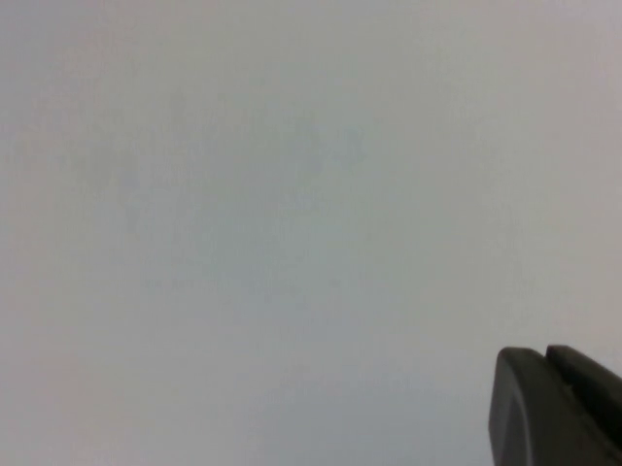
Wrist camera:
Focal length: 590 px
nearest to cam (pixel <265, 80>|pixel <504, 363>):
pixel <504, 363>
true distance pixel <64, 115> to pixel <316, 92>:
243 mm
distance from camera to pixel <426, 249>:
534 mm
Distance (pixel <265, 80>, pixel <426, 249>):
214 mm
